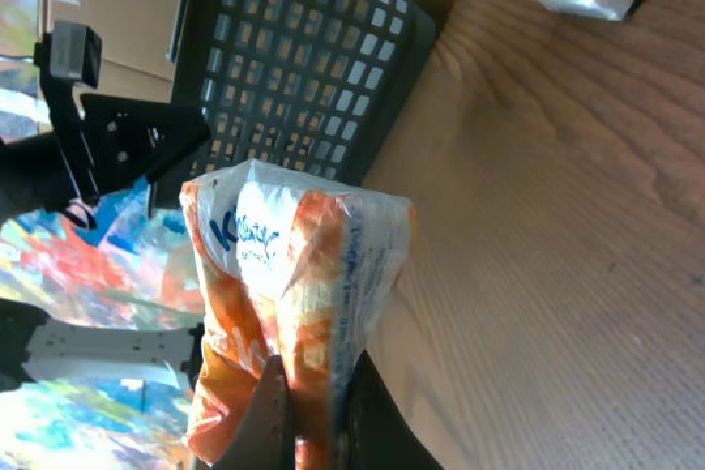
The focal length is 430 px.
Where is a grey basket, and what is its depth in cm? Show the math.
Pixel: (298, 72)
Edge pixels: (172, 92), (409, 92)
Size in pixels = 409 − 172 = 237 px
Actual size ≈ 28.1 cm
Depth = focal length × actual size / size in pixels = 430 × 28.1 / 237 = 51.0 cm
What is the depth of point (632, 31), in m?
0.235
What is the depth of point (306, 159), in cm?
56.1
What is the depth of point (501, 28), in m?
0.365
